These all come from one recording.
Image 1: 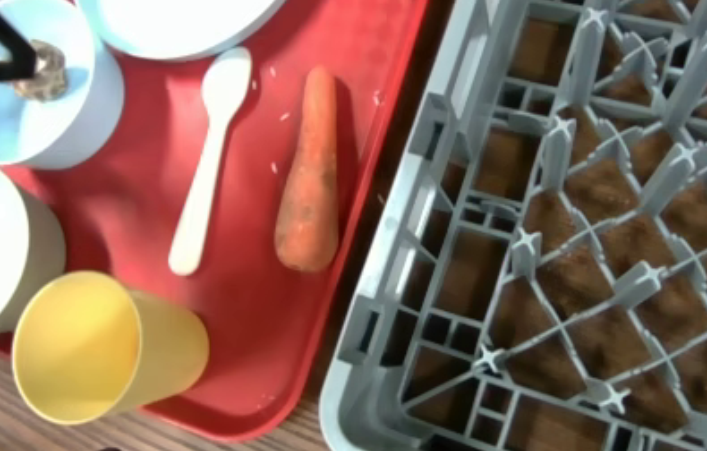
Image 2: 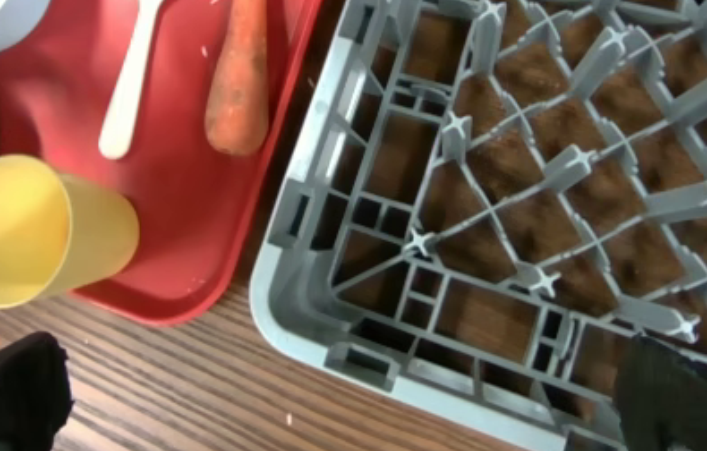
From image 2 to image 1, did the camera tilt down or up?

up

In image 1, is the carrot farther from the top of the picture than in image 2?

yes

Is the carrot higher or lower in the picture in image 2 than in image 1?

higher

